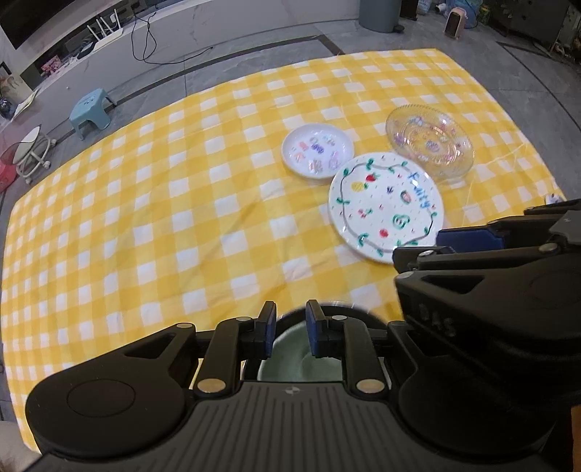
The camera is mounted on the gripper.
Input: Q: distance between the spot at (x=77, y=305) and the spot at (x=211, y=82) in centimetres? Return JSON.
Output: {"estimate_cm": 115.8}
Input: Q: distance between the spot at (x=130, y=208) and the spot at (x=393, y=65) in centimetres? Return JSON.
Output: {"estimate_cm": 56.7}
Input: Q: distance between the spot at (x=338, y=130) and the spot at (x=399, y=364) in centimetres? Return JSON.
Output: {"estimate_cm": 35.3}
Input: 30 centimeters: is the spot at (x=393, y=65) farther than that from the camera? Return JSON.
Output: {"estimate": true}
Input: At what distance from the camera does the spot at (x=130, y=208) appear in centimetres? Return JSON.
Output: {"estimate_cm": 36.3}
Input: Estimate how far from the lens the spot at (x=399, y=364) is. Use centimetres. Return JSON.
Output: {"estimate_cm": 7.7}
